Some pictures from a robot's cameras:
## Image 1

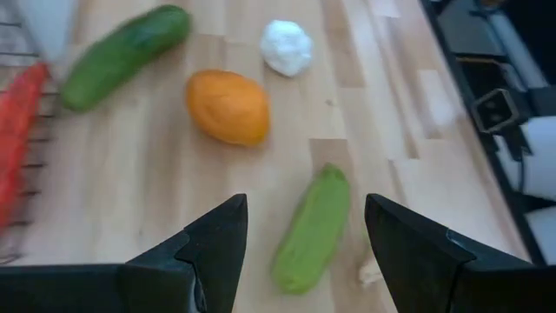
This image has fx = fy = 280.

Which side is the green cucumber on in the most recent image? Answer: Left
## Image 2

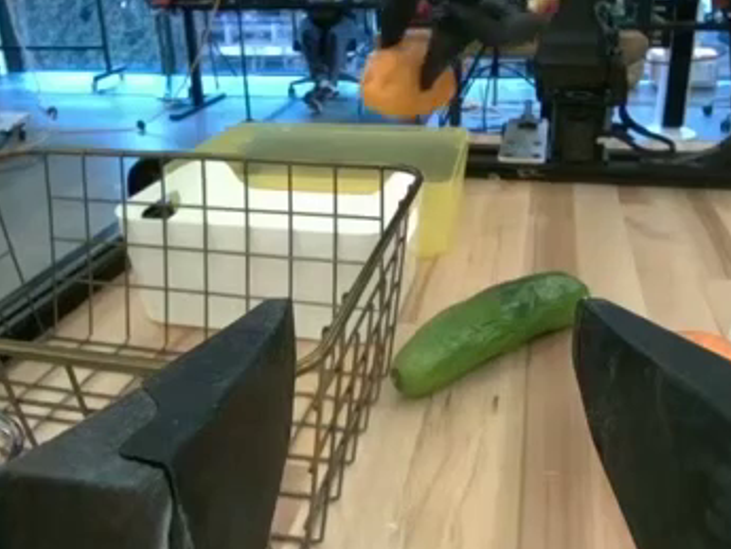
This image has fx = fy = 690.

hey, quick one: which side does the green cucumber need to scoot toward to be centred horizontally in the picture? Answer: Left
